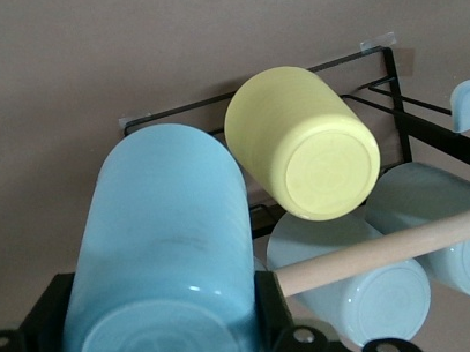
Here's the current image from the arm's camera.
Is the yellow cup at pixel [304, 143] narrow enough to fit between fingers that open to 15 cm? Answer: Yes.
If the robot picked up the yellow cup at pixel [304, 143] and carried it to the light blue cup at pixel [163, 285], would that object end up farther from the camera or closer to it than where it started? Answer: Closer.
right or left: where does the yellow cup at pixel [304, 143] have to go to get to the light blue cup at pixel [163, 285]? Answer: Left.
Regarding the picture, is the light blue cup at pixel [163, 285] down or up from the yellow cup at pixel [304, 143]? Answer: Down.
